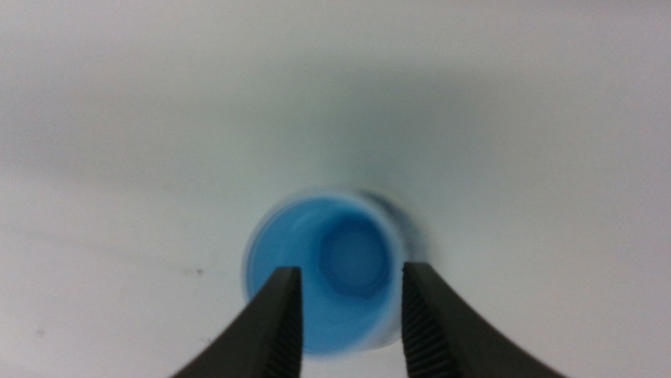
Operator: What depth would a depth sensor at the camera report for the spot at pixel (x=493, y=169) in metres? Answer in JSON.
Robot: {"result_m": 0.256}
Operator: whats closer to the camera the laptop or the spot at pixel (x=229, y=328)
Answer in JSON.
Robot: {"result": null}
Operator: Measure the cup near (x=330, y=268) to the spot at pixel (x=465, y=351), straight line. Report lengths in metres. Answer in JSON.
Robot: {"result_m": 0.184}
